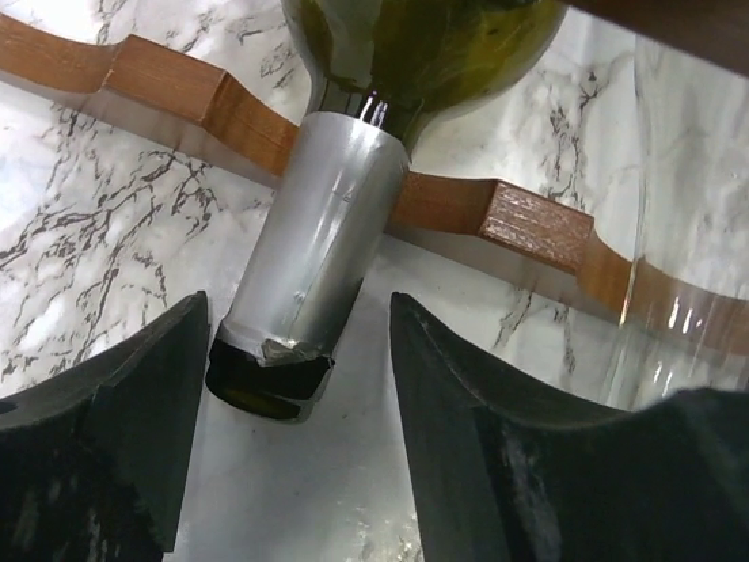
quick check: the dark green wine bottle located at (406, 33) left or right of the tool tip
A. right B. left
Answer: A
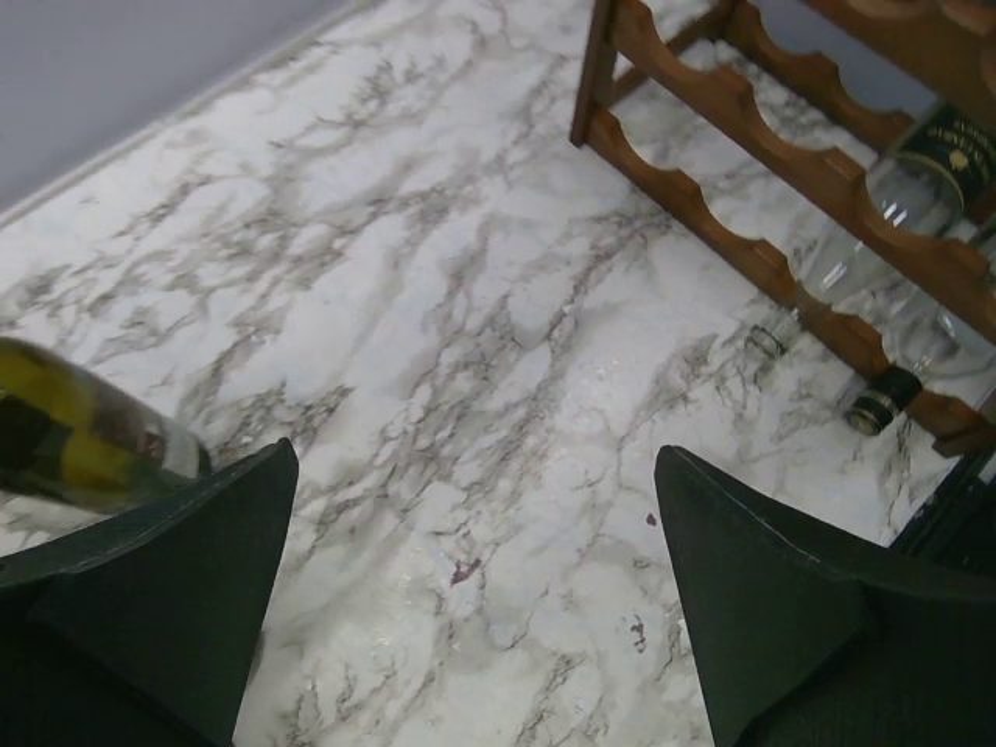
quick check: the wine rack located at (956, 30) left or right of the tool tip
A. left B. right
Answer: B
